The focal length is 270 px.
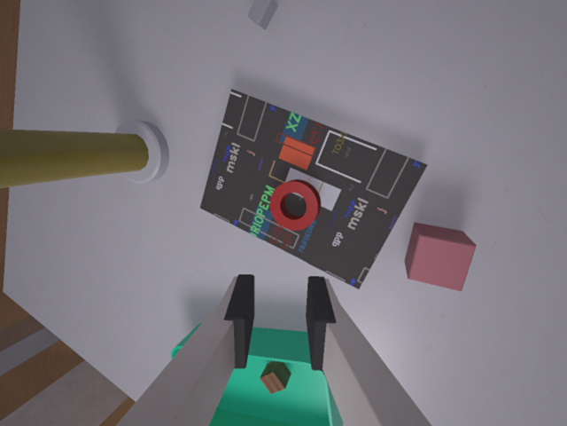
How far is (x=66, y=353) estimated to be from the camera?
1968 mm

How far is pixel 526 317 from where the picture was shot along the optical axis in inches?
11.50

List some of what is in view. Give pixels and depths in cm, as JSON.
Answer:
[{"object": "bin", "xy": [283, 405], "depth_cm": 43.0}, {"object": "cube", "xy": [438, 256], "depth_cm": 26.2}, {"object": "book", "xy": [322, 160], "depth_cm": 30.7}, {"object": "block", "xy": [262, 11], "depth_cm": 29.2}]

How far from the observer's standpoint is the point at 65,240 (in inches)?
20.53

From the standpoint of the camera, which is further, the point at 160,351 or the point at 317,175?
the point at 160,351

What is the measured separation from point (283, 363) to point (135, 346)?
1.013 ft

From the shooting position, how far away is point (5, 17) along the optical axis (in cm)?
141.9

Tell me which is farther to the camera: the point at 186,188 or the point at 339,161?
the point at 186,188

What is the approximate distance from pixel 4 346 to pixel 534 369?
199.8 centimetres

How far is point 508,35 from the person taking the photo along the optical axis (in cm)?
24.5

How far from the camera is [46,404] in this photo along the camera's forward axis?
60.70 inches

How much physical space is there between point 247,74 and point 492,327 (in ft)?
1.342

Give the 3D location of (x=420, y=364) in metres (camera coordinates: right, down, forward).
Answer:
(0.173, 0.191, 0.343)

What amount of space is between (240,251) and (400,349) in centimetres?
24.7

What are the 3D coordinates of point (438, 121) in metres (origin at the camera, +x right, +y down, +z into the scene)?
(0.159, -0.094, 0.278)

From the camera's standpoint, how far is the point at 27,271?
23.19 inches

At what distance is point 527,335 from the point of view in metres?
0.296

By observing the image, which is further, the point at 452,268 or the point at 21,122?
the point at 21,122
